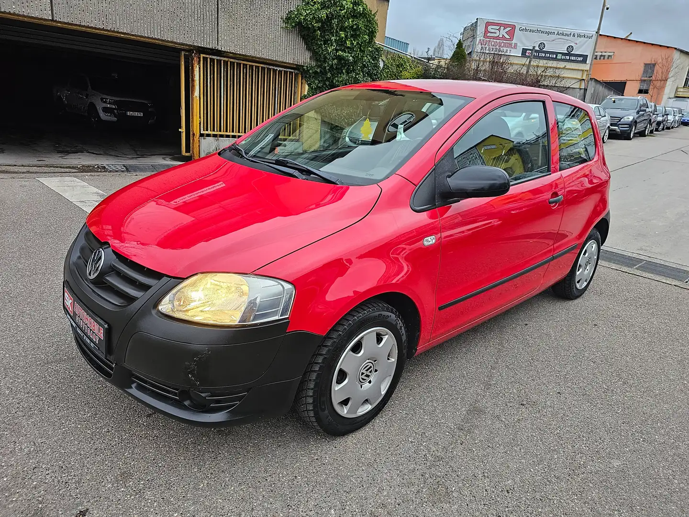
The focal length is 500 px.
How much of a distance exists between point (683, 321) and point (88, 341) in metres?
4.58

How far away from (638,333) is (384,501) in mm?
2893

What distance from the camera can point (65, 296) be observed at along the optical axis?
2.57 m

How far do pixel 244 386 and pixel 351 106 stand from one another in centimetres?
205

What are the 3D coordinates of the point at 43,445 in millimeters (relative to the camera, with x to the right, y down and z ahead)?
(-1385, 861, 2307)

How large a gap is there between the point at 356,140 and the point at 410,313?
107 centimetres

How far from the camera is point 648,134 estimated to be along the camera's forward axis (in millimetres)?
25531

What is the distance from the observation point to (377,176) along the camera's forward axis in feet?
8.54

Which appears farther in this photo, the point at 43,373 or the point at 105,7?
the point at 105,7

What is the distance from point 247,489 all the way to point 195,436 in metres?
0.45

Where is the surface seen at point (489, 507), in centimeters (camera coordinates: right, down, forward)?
(63, 109, 218)

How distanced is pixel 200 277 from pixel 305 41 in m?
10.8

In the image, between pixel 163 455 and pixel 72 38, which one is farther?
pixel 72 38

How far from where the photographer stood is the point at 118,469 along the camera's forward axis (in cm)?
221

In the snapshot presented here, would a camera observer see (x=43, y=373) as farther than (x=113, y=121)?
No

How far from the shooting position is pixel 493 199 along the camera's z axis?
294 cm

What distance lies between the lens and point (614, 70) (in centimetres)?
5116

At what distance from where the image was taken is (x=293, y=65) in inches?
470

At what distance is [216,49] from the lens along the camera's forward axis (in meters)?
10.2

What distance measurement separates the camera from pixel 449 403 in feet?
9.52

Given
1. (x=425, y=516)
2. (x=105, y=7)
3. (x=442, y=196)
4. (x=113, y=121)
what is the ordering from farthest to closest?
1. (x=113, y=121)
2. (x=105, y=7)
3. (x=442, y=196)
4. (x=425, y=516)

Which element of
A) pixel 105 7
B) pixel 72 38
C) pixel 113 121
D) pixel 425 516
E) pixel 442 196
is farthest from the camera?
pixel 113 121

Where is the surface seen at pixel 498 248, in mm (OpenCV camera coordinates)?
(940, -63, 3049)
